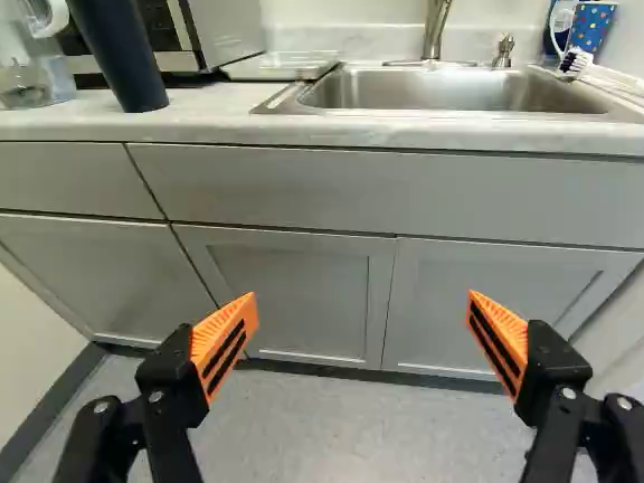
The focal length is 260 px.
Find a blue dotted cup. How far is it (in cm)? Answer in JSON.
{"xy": [590, 26], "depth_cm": 54.8}
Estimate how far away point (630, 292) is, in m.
0.444
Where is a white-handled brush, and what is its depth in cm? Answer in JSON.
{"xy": [634, 85], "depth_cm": 44.4}
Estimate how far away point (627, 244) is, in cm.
38.2
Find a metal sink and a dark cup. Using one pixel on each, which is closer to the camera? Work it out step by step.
Metal sink: at (448, 94), depth ≈ 66.5 cm
Dark cup: at (117, 44), depth ≈ 33.3 cm
Depths: 33.3 < 66.5
Closer: dark cup
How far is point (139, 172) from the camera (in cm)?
41.3
